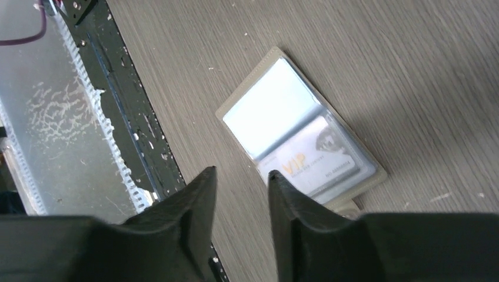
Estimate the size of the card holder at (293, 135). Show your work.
Physical size ~ 15.9 cm
Edges: (244, 80), (346, 202)
Size in the image = sqrt((346 - 244)**2 + (202 - 80)**2) = 159 px
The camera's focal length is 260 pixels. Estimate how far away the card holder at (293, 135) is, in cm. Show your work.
Distance from the camera = focal length * physical size / size in the image = 260 * 15.9 / 159 = 26.0 cm
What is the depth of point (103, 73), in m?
0.40
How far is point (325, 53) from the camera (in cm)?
23.3
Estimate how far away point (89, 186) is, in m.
0.48
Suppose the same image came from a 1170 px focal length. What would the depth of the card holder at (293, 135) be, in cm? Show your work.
Distance from the camera = focal length * physical size / size in the image = 1170 * 15.9 / 159 = 117.0 cm
